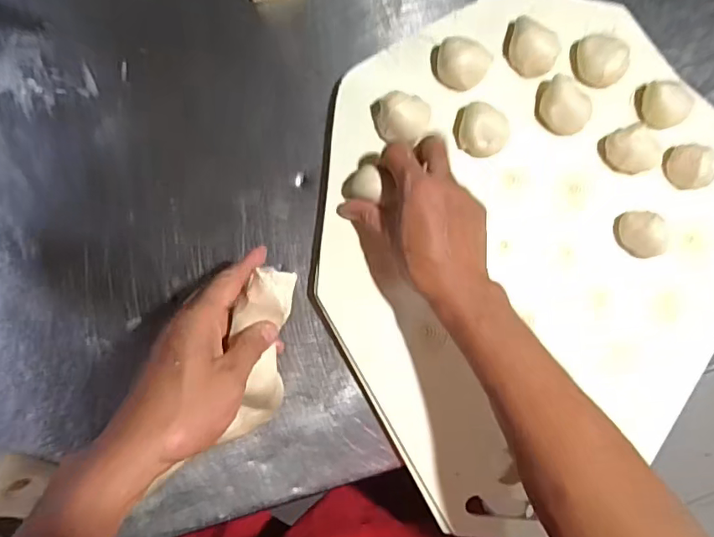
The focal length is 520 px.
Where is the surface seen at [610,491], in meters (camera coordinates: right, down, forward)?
(0.159, 0.140, 0.305)

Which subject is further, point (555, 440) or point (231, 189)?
point (231, 189)

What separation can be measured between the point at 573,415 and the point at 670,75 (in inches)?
14.49

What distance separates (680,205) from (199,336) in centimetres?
45.9

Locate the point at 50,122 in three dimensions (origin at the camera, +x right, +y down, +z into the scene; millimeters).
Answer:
(-277, -131, 523)

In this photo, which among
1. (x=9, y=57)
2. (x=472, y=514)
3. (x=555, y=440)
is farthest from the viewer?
(x=9, y=57)

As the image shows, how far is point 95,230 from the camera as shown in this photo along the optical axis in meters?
0.52

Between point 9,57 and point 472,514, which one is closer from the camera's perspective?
point 472,514

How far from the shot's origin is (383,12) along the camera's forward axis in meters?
0.53

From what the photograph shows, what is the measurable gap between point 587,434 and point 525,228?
0.723ft

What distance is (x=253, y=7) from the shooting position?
0.53 metres

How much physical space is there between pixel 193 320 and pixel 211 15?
1.068ft

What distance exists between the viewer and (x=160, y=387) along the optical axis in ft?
1.09

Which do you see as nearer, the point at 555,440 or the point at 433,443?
the point at 555,440

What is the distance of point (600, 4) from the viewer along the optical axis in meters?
0.51

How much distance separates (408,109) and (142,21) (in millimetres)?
261

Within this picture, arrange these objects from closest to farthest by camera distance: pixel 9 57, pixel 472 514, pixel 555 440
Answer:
1. pixel 555 440
2. pixel 472 514
3. pixel 9 57

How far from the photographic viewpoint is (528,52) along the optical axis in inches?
19.31

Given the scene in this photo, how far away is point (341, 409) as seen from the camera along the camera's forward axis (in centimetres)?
50.5

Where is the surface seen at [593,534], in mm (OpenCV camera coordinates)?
(148, 166, 303)

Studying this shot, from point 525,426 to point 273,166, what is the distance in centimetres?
33.7

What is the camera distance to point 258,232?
52.1 cm

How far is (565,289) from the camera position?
488 millimetres
